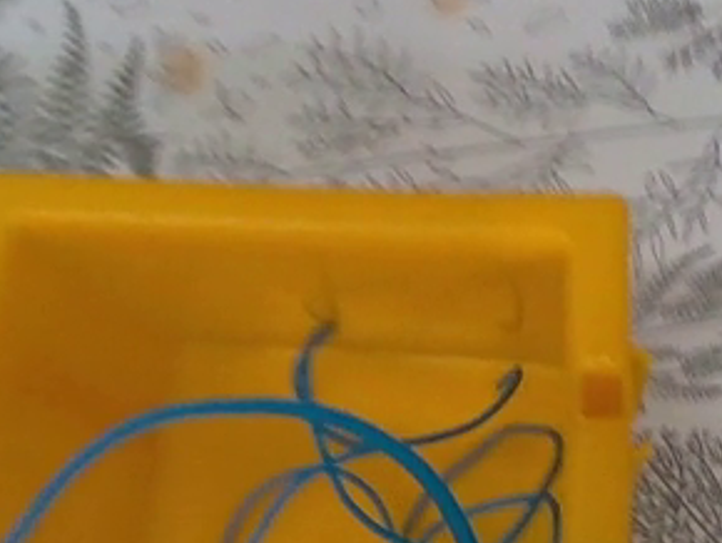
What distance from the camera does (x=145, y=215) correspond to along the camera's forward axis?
17.6 cm

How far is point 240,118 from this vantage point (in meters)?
0.274

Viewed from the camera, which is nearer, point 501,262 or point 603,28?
point 501,262

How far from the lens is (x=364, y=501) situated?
0.739ft

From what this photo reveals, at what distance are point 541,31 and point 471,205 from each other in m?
0.116

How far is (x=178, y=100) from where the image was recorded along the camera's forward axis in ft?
0.920

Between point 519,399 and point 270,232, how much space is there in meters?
0.083

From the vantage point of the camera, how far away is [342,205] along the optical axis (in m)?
0.169

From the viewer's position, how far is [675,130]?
0.797 ft

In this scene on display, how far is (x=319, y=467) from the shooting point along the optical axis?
23.0 cm

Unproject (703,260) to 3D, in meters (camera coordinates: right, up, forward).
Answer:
(0.083, 0.003, 0.229)

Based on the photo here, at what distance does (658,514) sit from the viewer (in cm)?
21.2

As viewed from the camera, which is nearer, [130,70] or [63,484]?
[63,484]

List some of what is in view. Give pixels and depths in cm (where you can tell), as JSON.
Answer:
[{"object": "blue wire", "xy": [110, 437]}, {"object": "yellow bin", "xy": [290, 237], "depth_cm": 17.1}]

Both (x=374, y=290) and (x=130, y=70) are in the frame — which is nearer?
(x=374, y=290)

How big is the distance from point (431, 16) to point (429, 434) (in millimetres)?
118

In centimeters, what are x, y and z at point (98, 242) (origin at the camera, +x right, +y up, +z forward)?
(-4.8, 0.5, 18.4)

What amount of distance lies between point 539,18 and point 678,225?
71mm
